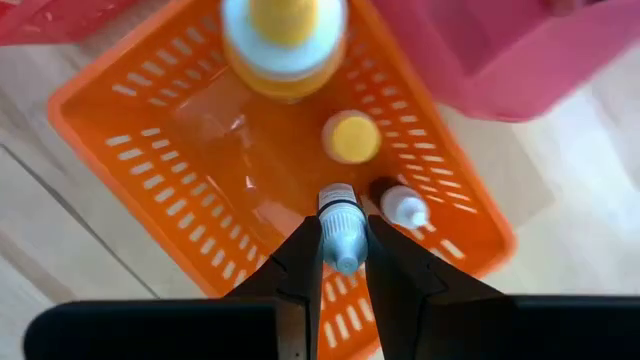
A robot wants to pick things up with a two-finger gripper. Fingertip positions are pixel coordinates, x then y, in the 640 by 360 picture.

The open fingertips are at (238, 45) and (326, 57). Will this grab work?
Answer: No

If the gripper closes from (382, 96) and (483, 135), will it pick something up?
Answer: No

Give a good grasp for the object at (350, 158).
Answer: [[294, 133], [383, 134]]

